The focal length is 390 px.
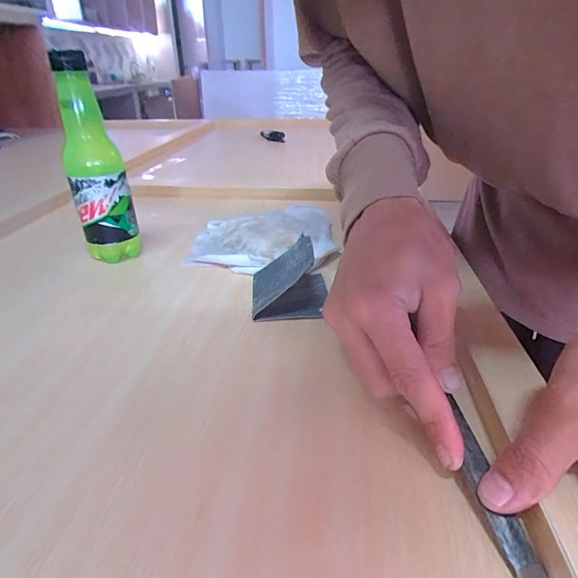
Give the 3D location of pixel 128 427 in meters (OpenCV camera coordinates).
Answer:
(-0.098, 0.085, 0.237)

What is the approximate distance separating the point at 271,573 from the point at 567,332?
328 millimetres

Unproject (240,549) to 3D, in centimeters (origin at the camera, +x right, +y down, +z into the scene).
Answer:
(-2.2, 11.9, 17.7)

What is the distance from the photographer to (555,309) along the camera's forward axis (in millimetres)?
344

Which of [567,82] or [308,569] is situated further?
[567,82]

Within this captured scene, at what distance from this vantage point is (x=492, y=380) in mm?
238

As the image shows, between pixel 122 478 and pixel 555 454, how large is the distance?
21.2 centimetres

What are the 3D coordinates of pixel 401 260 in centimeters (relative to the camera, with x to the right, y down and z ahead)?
(6.4, -1.6, 22.1)

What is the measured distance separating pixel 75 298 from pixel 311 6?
0.327 metres

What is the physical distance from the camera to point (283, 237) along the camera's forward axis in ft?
1.453

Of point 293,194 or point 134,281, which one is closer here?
point 134,281

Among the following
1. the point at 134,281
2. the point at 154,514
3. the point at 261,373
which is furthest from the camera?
the point at 134,281

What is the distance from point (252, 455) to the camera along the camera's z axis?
219 mm

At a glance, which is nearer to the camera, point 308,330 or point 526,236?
point 308,330

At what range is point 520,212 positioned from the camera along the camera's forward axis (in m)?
0.354

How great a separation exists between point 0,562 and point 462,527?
8.30 inches

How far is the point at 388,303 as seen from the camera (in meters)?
0.216

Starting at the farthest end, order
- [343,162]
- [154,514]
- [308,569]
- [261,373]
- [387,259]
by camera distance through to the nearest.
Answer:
[343,162] > [261,373] > [387,259] > [154,514] > [308,569]

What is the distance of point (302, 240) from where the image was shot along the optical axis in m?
0.361

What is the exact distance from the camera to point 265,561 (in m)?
0.172

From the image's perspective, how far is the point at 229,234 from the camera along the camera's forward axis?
0.474m

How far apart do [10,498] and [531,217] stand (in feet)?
1.386

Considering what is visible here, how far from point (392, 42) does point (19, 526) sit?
0.373 meters
